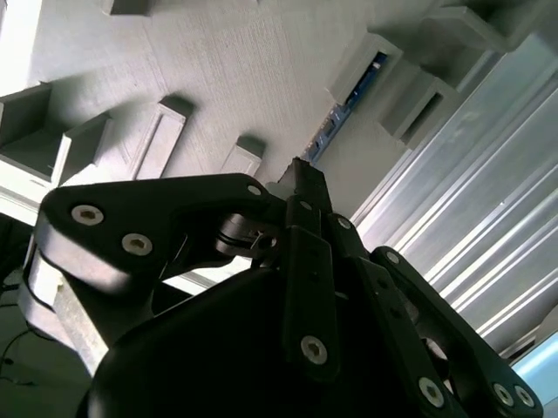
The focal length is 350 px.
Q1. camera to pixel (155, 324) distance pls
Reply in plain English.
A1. About 2.6 inches from the camera.

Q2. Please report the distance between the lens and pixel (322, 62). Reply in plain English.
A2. About 7.2 inches from the camera.

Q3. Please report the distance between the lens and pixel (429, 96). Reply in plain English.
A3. 6.6 inches.

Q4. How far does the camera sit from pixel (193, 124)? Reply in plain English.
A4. Approximately 7.9 inches.

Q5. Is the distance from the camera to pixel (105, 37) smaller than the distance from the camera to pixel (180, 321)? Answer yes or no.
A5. no

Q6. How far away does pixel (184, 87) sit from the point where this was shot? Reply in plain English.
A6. Depth: 7.5 inches.

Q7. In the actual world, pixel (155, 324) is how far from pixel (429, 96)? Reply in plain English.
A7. 6.3 inches

